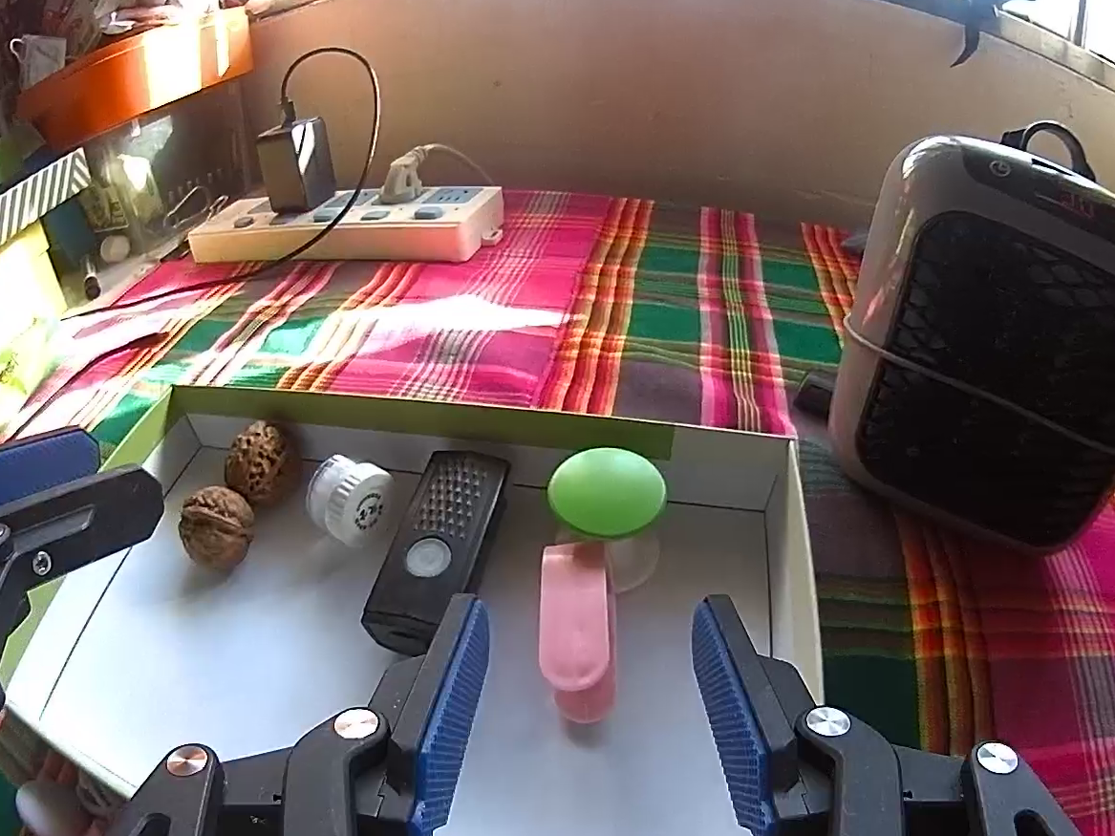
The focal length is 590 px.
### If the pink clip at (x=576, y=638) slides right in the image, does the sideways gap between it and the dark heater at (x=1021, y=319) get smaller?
yes

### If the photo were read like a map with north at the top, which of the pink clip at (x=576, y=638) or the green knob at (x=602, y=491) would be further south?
the pink clip

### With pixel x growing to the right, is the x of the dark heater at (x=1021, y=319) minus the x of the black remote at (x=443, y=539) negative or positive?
positive

